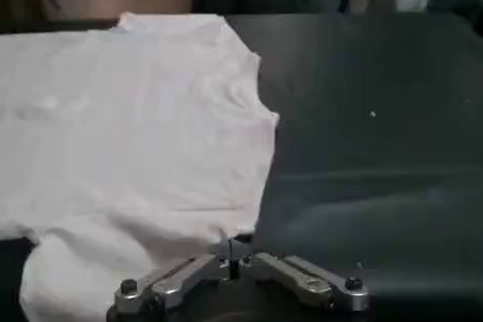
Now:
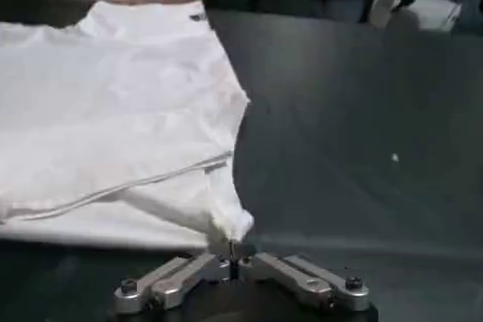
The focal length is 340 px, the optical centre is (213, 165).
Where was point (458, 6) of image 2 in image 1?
out of view
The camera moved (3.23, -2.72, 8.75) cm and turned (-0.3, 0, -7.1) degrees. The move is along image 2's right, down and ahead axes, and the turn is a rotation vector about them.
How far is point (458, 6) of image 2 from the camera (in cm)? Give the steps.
In image 1: out of view, so can't triangulate
Estimated depth ~ 242.2 cm
